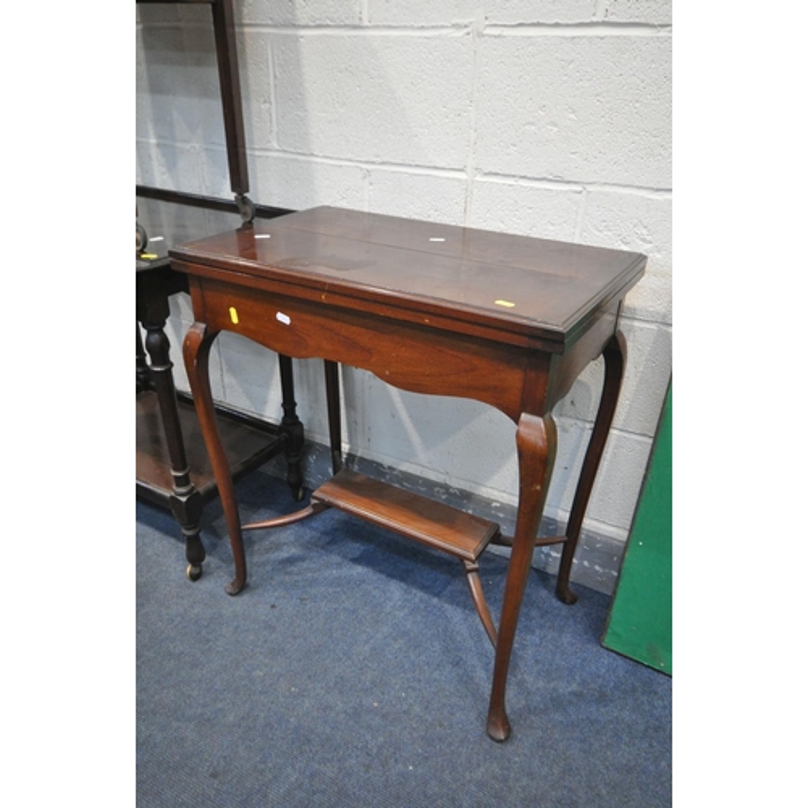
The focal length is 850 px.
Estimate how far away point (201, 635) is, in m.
1.563
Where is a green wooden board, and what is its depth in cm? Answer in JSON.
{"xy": [648, 563], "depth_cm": 145.2}
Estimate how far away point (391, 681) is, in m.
1.479
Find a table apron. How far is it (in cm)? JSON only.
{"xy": [378, 345], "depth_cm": 119.6}
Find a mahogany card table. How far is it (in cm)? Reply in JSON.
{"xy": [422, 348], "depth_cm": 116.0}
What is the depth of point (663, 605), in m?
1.467
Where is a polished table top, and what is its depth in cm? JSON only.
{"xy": [429, 269], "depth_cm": 123.3}
